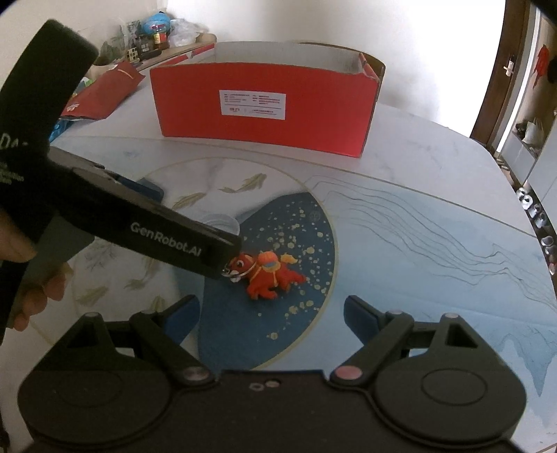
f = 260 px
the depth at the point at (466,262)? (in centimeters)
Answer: 20.3
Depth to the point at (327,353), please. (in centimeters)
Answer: 15.6
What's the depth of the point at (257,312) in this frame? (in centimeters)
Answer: 17.6
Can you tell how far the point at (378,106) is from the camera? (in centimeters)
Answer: 43.2
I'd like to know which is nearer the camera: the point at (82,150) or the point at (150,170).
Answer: point at (150,170)
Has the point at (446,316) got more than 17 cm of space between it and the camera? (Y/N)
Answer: N
